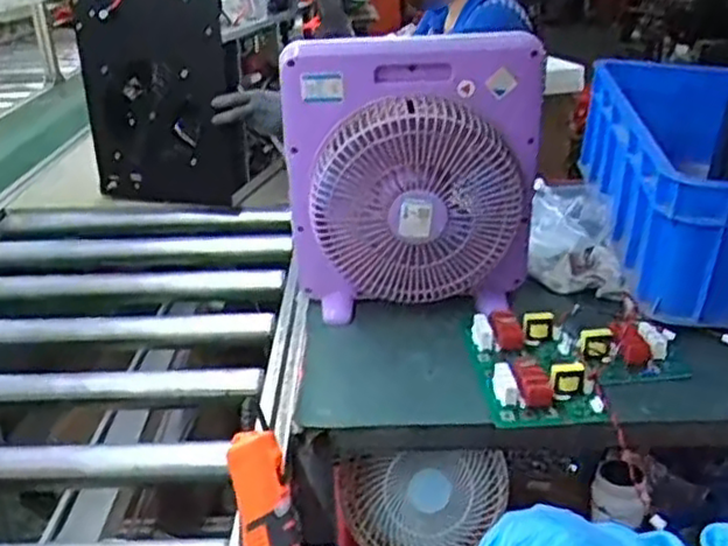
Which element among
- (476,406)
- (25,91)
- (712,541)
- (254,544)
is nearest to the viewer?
(712,541)

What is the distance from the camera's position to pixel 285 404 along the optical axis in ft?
2.888

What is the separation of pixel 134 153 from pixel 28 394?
22.24 inches

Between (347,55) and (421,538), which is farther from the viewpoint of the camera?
(421,538)

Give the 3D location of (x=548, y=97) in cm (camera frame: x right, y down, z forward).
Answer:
(48.4, -46.0, 202.4)

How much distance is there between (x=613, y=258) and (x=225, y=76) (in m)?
0.703

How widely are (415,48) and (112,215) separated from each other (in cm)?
75.4

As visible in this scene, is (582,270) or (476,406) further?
(582,270)

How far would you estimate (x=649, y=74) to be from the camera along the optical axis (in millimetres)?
1262

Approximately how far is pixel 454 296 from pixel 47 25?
183.5 centimetres

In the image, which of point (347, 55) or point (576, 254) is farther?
point (576, 254)

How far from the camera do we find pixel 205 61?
50.86 inches

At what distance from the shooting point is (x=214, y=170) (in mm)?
1386

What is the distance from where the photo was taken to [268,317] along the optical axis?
1107 millimetres

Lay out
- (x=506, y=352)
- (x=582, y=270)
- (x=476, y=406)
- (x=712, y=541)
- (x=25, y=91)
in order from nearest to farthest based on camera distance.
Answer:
(x=712, y=541) < (x=476, y=406) < (x=506, y=352) < (x=582, y=270) < (x=25, y=91)

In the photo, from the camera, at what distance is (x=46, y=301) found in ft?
4.110

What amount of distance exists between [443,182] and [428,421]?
0.277 m

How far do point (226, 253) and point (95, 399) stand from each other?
40.0 centimetres

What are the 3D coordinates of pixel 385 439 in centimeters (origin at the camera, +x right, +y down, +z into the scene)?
(2.3, 17.8, 82.9)

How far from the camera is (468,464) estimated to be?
0.952m

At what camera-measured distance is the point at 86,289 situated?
125.7 centimetres

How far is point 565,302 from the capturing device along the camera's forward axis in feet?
3.385

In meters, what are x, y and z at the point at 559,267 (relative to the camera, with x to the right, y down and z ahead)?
(0.262, -0.007, 1.035)
